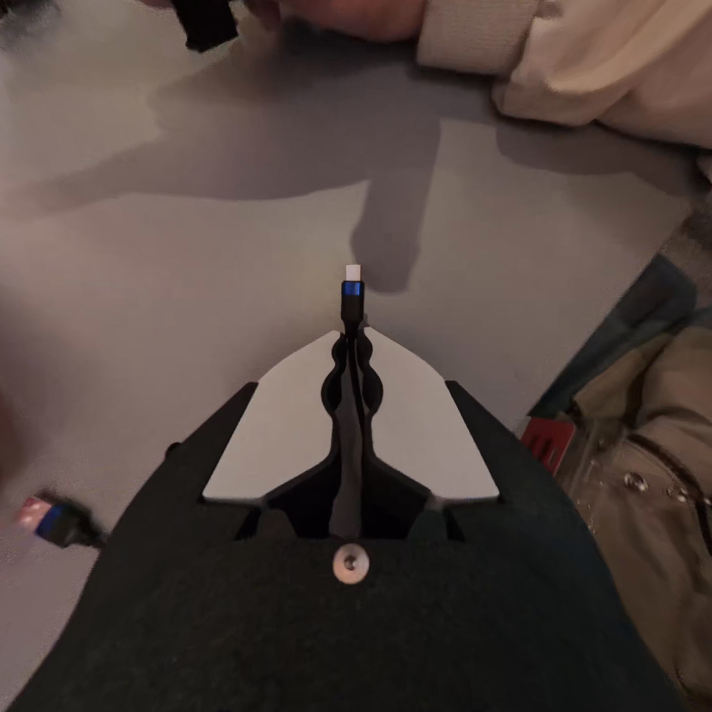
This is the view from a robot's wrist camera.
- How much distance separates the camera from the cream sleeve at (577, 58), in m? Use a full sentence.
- In this image, the depth of the cream sleeve at (577, 58) is roughly 0.141 metres.
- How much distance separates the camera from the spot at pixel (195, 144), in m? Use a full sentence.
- In this image, the depth of the spot at pixel (195, 144) is roughly 0.176 metres.
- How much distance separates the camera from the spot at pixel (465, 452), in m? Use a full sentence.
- In this image, the depth of the spot at pixel (465, 452) is roughly 0.072 metres.
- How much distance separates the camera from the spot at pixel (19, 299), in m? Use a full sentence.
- In this image, the depth of the spot at pixel (19, 299) is roughly 0.160 metres.
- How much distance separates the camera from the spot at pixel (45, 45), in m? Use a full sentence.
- In this image, the depth of the spot at pixel (45, 45) is roughly 0.185 metres.
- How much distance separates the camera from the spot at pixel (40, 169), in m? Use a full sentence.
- In this image, the depth of the spot at pixel (40, 169) is roughly 0.172 metres.
